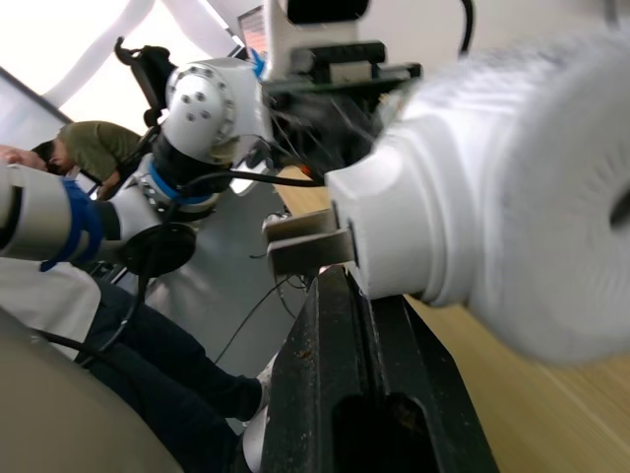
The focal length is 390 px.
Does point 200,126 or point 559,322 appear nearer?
point 559,322

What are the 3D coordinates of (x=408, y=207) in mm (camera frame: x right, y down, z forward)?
(16, -5, 66)

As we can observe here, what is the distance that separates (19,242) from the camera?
0.857 ft

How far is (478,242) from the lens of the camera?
0.217 ft

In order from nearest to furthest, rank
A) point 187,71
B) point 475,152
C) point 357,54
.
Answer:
point 475,152 < point 357,54 < point 187,71

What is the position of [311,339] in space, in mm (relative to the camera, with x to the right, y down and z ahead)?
(-1, 18, 67)

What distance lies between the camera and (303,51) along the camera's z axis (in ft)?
0.54

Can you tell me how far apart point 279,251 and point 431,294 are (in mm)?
32

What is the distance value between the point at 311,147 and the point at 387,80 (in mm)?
46

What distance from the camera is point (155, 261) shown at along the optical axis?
12.86 inches

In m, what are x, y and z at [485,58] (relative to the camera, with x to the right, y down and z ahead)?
(0.032, -0.034, 0.072)

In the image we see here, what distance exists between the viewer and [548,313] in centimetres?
6.7

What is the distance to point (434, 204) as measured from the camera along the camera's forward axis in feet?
0.22

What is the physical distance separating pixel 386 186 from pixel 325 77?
0.11 meters

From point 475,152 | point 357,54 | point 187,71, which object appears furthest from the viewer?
point 187,71

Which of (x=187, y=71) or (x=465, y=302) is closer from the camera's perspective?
(x=465, y=302)

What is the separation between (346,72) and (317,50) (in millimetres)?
15

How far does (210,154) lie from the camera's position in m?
0.29

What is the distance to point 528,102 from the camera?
6.0 centimetres

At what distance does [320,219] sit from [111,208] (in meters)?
0.29

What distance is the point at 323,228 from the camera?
8.5cm

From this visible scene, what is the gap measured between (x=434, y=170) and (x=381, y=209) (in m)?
0.01

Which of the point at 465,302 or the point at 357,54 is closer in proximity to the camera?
the point at 465,302
